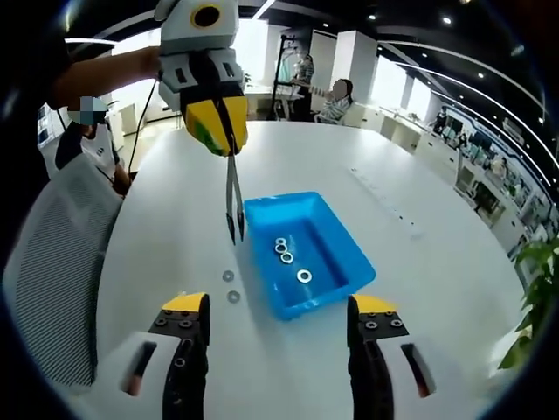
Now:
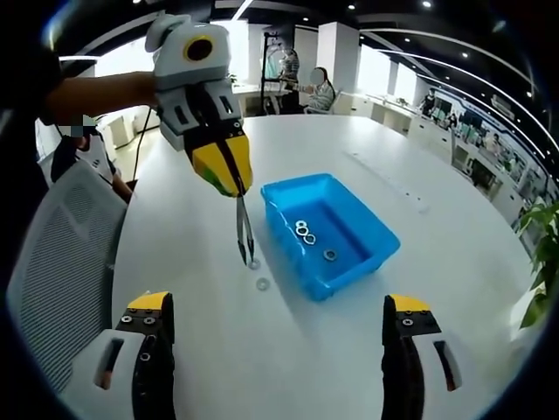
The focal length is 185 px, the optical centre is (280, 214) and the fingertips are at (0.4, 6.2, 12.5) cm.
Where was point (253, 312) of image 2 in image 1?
[221, 323]
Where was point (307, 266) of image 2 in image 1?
[278, 286]
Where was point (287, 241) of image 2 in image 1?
[263, 258]
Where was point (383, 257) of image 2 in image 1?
[358, 286]
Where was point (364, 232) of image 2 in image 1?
[343, 257]
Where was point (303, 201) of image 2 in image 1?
[286, 218]
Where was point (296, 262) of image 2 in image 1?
[268, 280]
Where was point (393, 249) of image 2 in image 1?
[368, 280]
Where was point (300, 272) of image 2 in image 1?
[271, 291]
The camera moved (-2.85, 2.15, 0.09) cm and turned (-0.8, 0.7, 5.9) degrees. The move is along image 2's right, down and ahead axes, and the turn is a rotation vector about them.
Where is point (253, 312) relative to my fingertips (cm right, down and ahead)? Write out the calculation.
Same point in image 1: (221, 323)
Lens distortion: too large to triangulate
Depth by eye: about 17.8 cm
Right of the camera: about -2.9 cm
Down from the camera: about 10.6 cm
Offset = (right, down, depth) - fingertips = (-2.9, 10.6, 17.8) - (0.4, 6.2, 12.5) = (-3.3, 4.4, 5.3) cm
Would the fingertips close on that exact spot? no
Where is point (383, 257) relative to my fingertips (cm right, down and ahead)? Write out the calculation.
Same point in image 1: (358, 286)
Lens distortion: too large to triangulate
Depth by eye: about 17.5 cm
Right of the camera: about 11.2 cm
Down from the camera: about 4.7 cm
Offset = (right, down, depth) - fingertips = (11.2, 4.7, 17.5) - (0.4, 6.2, 12.5) = (10.8, -1.5, 5.0) cm
Would the fingertips close on that exact spot? no
